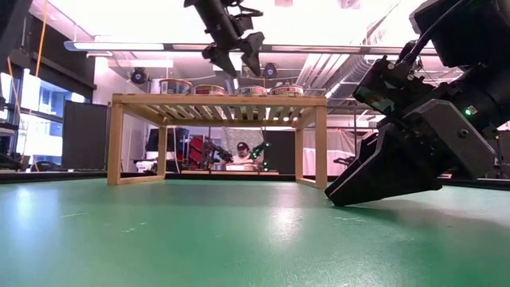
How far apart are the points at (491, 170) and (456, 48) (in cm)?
12.1
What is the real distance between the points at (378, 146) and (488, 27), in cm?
12.2
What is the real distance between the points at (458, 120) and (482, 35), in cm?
10.0
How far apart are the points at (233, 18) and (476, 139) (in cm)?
53.9
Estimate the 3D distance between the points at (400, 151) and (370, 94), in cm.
7.7
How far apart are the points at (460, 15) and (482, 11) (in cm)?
1.4
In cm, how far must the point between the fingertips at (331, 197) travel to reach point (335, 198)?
3.4
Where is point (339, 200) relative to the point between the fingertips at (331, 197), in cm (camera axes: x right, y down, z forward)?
-0.4, -0.4, -3.4
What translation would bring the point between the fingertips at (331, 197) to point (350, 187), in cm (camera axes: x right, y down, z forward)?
0.4, -1.6, -3.8
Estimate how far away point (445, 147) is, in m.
0.160
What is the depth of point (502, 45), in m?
0.206
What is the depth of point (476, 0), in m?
0.198
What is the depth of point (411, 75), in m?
0.219
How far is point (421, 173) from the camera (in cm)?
19.5
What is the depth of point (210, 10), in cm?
54.3
